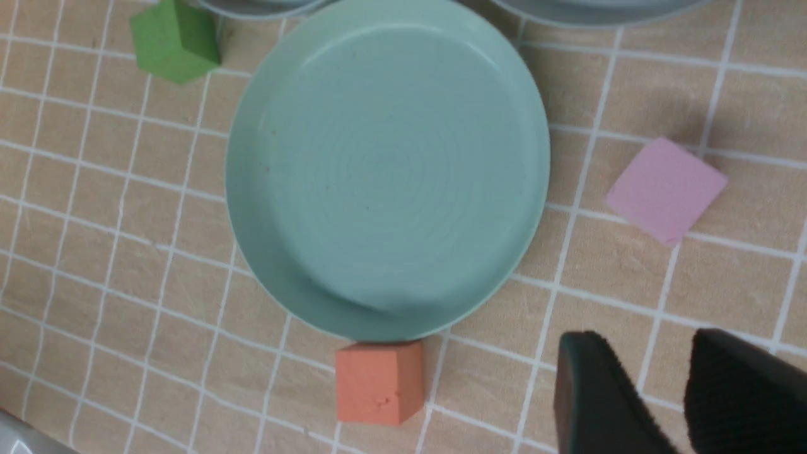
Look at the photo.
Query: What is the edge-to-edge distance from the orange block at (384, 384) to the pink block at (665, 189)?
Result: 12 centimeters
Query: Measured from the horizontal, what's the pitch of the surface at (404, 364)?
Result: 86°
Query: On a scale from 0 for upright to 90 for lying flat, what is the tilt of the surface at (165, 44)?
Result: 89°
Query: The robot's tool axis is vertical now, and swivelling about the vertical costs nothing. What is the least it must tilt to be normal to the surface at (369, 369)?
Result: 3°
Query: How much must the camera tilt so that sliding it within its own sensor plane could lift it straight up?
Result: 67°
